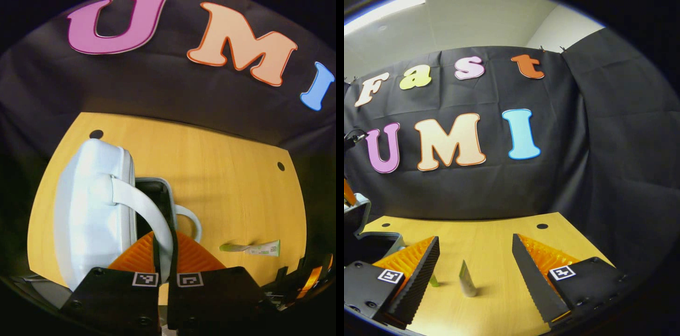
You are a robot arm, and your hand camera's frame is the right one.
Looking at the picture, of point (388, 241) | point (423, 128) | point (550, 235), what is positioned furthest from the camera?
point (423, 128)

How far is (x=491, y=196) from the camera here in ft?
2.576

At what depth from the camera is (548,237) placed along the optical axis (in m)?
0.584

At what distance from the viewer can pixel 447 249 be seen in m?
0.487

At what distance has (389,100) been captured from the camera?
2.198 feet

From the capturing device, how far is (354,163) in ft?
1.945

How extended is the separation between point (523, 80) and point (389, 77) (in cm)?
104.1

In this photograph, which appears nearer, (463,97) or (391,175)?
(391,175)

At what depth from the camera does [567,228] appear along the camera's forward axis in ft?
2.114

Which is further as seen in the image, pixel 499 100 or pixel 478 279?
pixel 499 100

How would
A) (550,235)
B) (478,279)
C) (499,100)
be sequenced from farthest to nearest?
1. (499,100)
2. (550,235)
3. (478,279)

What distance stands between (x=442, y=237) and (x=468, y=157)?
0.477 m

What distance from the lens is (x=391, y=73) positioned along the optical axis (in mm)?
671

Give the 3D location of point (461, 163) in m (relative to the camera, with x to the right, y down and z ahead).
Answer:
(-0.264, -0.027, 0.750)

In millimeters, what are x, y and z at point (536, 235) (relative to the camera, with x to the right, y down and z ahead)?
(128, 338, 618)

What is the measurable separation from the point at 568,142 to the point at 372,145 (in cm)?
124.5

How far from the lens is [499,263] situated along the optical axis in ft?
1.406

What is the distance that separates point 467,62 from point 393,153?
895 mm

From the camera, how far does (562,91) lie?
0.901m

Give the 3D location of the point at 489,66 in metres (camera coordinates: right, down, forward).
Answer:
(-0.102, -0.820, 0.831)

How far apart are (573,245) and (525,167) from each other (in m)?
0.513

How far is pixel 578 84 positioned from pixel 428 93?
108.7 cm
